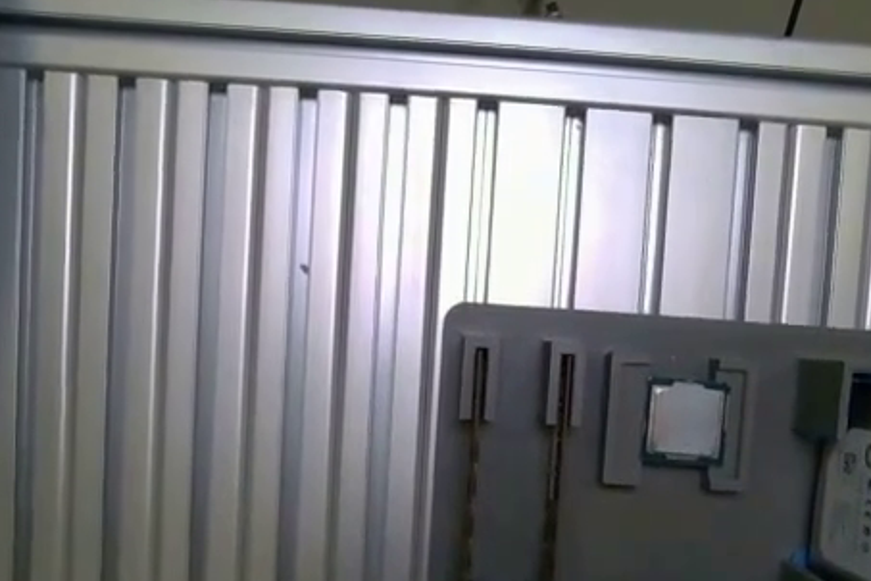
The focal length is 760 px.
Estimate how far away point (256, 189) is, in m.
0.338
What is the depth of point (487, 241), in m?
0.340
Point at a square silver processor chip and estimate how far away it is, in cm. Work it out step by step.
Location: (685, 416)
Edges: (681, 463), (689, 381)
Apparent size = √((689 - 681)² + (463 - 381)²) = 82 px
Physical size ≈ 3.6 cm
Distance = focal length · physical size / apparent size = 760 · 3.6 / 82 = 33.4 cm
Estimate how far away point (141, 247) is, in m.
0.336
